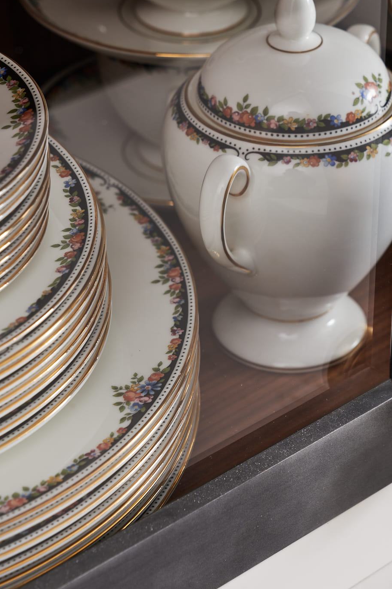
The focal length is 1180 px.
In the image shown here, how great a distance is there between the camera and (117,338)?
45cm

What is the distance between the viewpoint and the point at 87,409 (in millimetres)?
423

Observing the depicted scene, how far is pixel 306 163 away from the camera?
1.42 feet

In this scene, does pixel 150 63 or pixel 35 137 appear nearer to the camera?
pixel 35 137

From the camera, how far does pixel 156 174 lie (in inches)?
19.4

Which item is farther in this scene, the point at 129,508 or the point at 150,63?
the point at 150,63

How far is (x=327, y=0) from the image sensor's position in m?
0.47

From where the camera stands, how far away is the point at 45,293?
41cm

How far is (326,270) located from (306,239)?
2 cm

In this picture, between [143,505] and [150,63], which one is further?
[150,63]

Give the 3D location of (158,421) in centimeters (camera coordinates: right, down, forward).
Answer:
(-1, 4, 42)

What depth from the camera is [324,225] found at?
1.47 feet

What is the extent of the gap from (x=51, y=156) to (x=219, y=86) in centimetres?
8

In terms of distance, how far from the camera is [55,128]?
1.62ft

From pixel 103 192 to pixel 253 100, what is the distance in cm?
9

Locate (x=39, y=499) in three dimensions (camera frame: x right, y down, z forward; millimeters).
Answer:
(-50, 66, 397)

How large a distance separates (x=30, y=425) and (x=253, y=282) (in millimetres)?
112

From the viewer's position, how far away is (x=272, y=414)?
1.48 feet

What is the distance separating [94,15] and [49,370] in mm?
180

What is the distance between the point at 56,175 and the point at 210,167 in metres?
0.07

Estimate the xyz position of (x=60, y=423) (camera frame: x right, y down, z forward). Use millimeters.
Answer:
(-47, 44, 418)
